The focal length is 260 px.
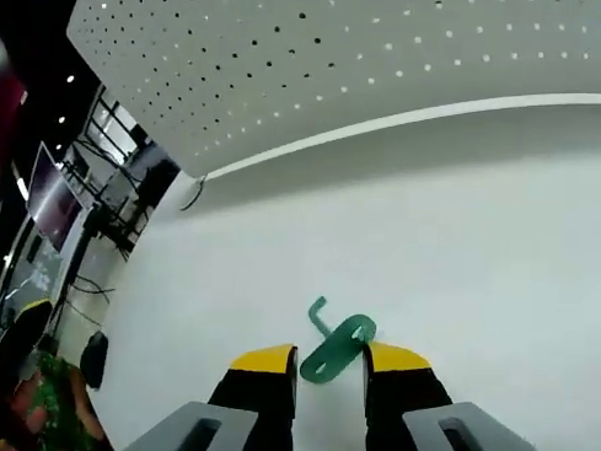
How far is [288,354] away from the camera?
0.307 ft

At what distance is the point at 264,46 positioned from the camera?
18.8 cm

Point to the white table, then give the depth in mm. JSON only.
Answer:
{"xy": [522, 264], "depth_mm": 94}

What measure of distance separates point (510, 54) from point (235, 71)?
0.811 ft

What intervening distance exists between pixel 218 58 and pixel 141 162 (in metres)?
2.65

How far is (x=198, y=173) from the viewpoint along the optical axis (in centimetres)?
38.5

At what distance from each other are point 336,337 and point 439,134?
17.2 centimetres

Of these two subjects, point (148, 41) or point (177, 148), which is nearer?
point (148, 41)

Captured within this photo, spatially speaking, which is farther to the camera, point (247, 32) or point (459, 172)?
point (247, 32)

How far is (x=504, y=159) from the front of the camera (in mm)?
132

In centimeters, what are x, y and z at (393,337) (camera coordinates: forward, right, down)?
(11.6, 4.6, 5.7)

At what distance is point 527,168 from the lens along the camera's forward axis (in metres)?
0.12

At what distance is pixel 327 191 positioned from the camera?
21.2 cm

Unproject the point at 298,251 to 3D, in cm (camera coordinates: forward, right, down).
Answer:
(19.0, -0.2, 1.9)

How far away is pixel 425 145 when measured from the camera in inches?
7.14

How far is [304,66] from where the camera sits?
0.20m

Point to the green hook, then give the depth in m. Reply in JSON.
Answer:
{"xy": [333, 347], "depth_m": 0.117}

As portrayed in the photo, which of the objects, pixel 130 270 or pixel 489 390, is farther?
pixel 130 270

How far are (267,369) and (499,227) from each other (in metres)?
0.14
